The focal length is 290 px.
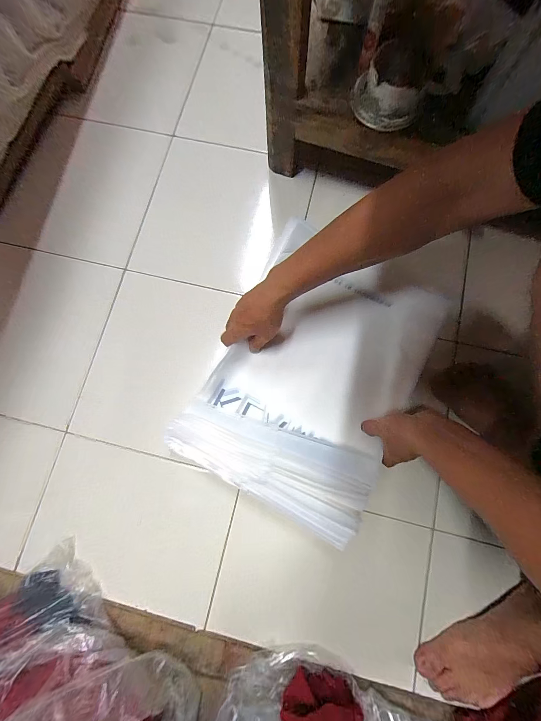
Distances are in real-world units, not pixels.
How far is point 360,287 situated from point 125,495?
535 millimetres

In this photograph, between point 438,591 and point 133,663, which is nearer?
point 133,663

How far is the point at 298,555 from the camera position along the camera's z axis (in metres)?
0.449

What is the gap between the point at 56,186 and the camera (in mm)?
662

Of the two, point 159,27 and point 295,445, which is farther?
point 159,27

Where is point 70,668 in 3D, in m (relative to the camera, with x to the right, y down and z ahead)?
(-0.251, 0.387, 0.362)

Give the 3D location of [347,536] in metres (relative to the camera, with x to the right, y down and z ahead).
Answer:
(0.102, 0.232, 0.381)

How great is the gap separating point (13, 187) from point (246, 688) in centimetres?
96.1

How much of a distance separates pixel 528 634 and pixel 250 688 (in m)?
0.355

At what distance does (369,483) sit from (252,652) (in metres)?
0.287

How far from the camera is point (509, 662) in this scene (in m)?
0.357

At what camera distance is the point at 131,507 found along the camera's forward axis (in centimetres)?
48.2

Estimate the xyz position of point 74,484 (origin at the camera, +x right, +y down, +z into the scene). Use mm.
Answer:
(-319, 201, 468)

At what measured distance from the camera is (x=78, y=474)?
1.551 ft

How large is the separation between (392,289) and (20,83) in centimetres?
78.7

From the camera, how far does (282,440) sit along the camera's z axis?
429 mm

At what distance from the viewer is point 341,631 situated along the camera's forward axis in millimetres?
415

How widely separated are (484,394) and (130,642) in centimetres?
64.4

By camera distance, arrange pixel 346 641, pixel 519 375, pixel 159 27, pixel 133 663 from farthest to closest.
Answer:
pixel 159 27, pixel 519 375, pixel 346 641, pixel 133 663

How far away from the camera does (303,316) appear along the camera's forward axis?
500mm

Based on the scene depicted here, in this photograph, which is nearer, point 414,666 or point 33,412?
point 414,666

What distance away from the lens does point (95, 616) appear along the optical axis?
1.346ft

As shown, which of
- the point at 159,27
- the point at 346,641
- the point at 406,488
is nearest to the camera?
the point at 346,641
